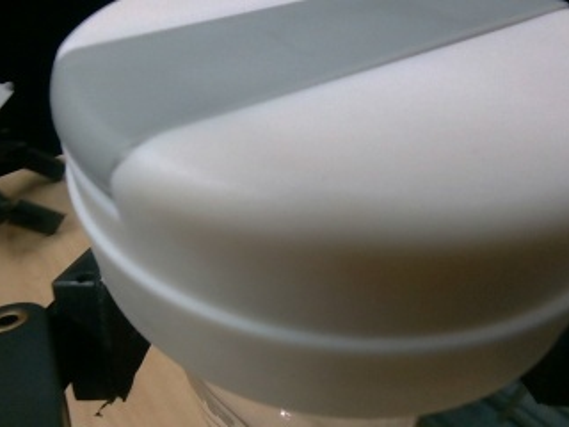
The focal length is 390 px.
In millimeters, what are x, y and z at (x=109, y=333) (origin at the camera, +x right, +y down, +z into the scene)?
(-33, 23, 72)

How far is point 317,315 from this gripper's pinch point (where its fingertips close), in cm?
6.6

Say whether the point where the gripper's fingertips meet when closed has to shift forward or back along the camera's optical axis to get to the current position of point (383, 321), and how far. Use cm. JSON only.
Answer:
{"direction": "back", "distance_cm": 6.5}

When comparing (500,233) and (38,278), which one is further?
(38,278)

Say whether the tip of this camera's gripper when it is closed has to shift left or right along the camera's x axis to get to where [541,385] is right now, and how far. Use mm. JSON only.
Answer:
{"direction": "right", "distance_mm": 45}

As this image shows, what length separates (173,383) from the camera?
0.228m

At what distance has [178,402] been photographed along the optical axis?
0.219 m

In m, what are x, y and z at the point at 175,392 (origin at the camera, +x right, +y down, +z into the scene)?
(-0.064, 0.105, 0.224)

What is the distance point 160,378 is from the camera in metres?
0.231

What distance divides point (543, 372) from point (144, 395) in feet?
0.698

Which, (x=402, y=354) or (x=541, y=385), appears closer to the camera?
(x=402, y=354)

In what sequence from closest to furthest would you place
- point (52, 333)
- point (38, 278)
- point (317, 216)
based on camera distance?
point (317, 216) → point (52, 333) → point (38, 278)

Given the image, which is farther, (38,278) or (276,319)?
(38,278)

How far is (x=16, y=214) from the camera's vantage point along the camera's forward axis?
0.312 metres

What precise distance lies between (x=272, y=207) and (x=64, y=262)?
32.9 cm

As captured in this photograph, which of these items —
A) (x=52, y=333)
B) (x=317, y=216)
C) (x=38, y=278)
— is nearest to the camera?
(x=317, y=216)

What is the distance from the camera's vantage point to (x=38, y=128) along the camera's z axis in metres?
0.424

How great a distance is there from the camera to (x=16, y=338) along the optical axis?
0.060 meters

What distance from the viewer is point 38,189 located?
1.315 ft

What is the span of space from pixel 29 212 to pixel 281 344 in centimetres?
34.2

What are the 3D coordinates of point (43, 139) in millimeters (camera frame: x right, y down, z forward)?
(-270, -83, 423)

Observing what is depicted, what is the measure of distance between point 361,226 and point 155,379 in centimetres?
23.1

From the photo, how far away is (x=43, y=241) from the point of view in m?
0.335

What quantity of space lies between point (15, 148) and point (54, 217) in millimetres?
100

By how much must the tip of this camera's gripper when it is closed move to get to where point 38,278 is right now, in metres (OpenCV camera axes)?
(-0.202, 0.046, 0.189)

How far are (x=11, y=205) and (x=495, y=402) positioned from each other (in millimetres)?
363

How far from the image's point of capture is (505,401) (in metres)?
0.199
